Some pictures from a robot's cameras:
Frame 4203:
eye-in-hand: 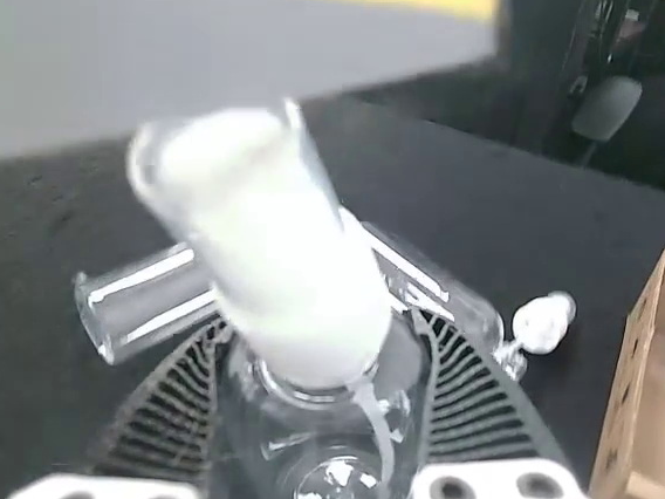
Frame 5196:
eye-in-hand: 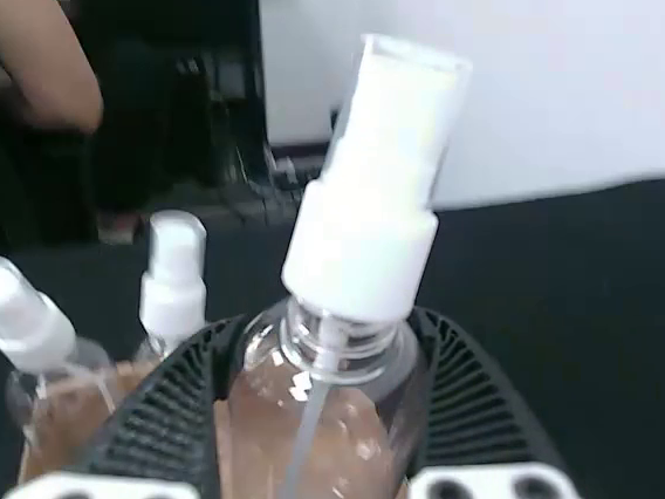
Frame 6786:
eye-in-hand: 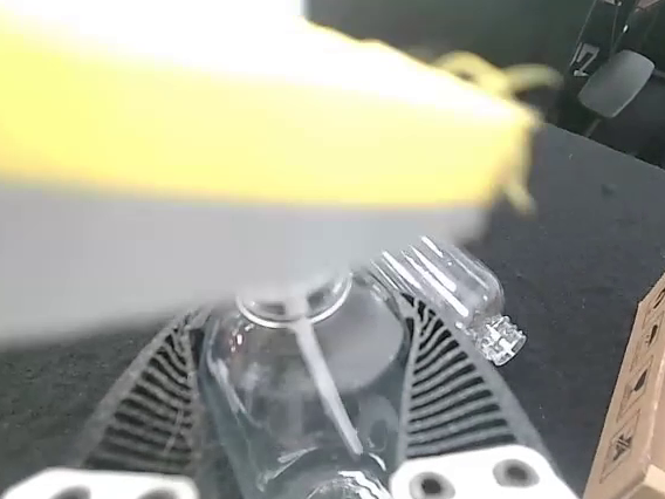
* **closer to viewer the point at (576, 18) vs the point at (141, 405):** The point at (141, 405).
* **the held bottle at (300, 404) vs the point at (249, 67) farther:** The held bottle at (300, 404).
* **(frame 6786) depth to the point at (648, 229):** 354 mm.
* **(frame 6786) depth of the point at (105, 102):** 77 mm.
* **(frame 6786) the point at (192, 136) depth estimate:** 85 mm.
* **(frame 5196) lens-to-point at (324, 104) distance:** 1681 mm.
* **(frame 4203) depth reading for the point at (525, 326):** 256 mm.
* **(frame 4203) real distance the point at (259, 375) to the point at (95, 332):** 186 mm.
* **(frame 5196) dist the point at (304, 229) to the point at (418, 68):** 36 mm.
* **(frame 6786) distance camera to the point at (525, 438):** 86 mm.
